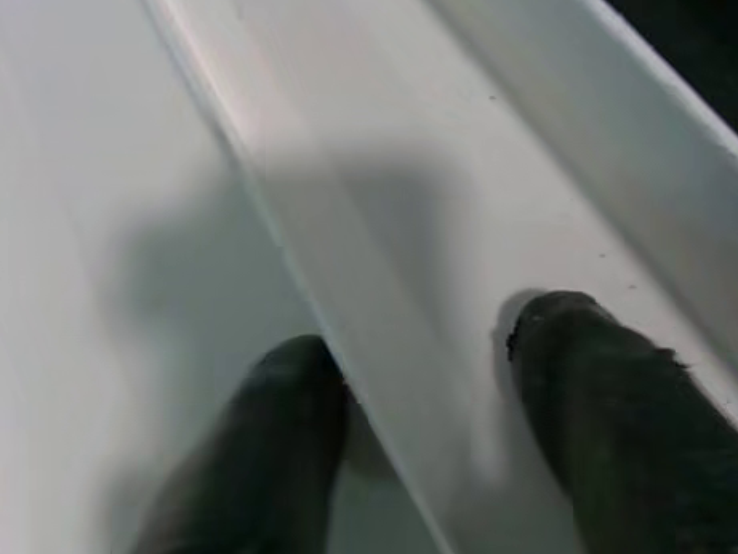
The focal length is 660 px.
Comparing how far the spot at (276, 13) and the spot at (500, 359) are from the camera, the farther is the spot at (276, 13).
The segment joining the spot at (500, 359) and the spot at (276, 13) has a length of nine centimetres.
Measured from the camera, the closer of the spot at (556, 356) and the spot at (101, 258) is the spot at (556, 356).
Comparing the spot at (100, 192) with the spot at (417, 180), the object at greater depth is the spot at (100, 192).
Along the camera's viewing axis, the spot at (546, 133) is eleven centimetres out.
